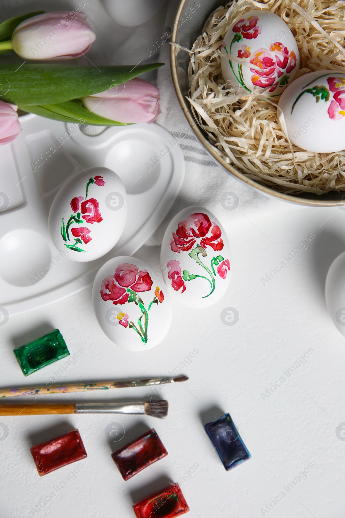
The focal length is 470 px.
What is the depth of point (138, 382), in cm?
28.7
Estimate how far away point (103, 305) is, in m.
0.258
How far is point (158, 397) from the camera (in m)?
0.290
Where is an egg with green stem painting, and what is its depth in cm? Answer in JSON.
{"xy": [195, 258], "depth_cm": 25.1}
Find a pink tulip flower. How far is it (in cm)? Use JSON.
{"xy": [53, 37], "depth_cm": 23.0}
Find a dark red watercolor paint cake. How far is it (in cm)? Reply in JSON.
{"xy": [58, 452], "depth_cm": 28.4}
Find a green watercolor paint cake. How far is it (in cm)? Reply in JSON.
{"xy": [41, 352], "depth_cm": 28.9}
